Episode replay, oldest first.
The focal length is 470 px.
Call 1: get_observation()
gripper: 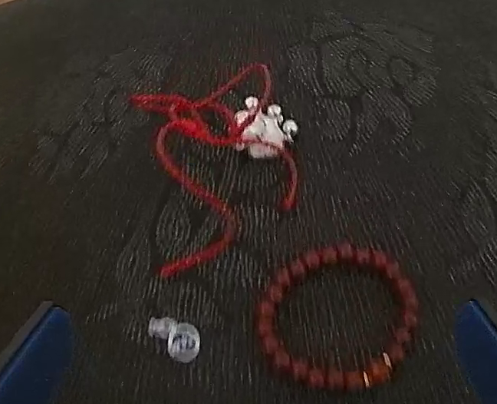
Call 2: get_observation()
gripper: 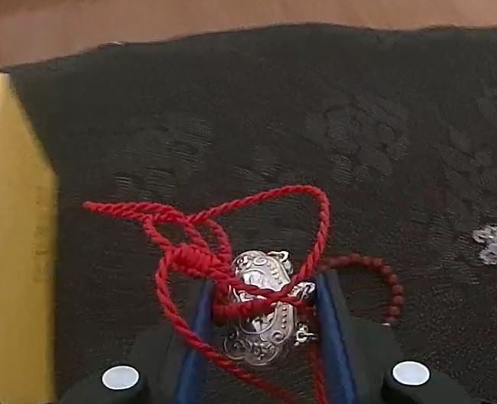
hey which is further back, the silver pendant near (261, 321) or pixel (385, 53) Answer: pixel (385, 53)
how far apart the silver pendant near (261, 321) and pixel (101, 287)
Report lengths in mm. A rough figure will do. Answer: about 205 mm
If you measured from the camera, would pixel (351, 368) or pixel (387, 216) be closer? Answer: pixel (351, 368)
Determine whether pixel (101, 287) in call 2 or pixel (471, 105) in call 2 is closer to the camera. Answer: pixel (101, 287) in call 2
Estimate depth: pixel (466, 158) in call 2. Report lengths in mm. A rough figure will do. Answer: about 349 mm
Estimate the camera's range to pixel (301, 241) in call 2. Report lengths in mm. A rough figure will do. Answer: about 312 mm
